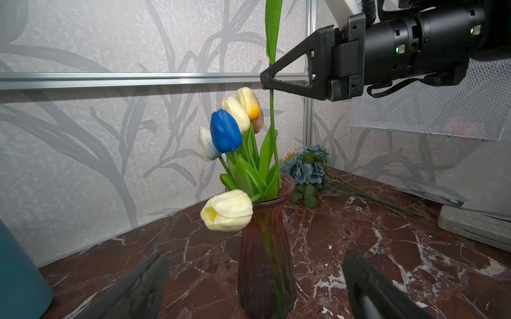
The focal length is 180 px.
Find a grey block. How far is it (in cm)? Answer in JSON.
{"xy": [453, 219], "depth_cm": 42.6}
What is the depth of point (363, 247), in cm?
41.4
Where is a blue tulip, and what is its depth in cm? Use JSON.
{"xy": [226, 134], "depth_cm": 18.4}
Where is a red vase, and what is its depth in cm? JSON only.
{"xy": [267, 284], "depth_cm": 26.6}
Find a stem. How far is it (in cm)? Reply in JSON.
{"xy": [274, 137], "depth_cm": 25.0}
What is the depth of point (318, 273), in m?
0.364
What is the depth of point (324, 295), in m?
0.323
